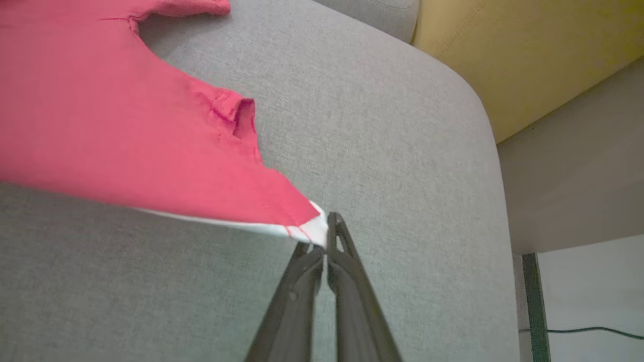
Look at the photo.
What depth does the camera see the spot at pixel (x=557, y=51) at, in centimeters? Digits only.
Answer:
38.2
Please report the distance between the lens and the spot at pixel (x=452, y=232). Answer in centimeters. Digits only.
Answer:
24.2
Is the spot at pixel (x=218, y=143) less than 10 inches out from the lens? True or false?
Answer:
true
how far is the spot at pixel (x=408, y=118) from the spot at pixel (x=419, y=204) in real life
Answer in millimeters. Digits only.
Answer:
104
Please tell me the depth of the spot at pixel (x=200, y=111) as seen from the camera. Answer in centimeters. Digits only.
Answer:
16.6
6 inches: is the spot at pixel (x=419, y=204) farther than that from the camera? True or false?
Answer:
true
